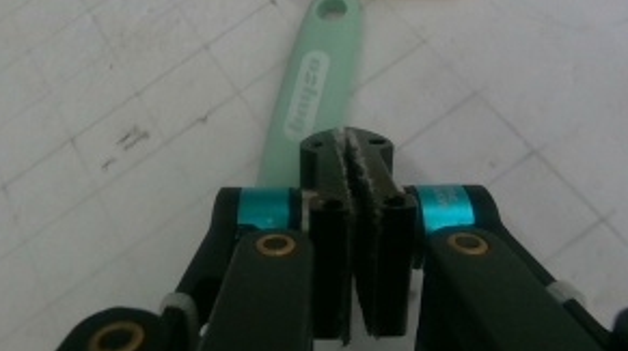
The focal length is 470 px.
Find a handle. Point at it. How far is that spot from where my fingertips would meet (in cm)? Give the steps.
Where the fingertips would meet: pixel (330, 187), depth: about 11.2 cm
Handle: pixel (311, 104), depth: about 12.1 cm
Forward = object depth - fingertip depth = 12.1 - 11.2 = 0.9 cm
Right of the fingertips: about -0.4 cm
Down from the fingertips: about -2.1 cm
Straight-line distance = sqrt(forward^2 + right^2 + down^2) = sqrt(0.9^2 + (-0.4)^2 + (-2.1)^2) = 2.3 cm
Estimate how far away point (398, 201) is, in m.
0.074
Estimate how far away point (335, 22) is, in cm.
12.6
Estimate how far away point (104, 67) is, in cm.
14.1
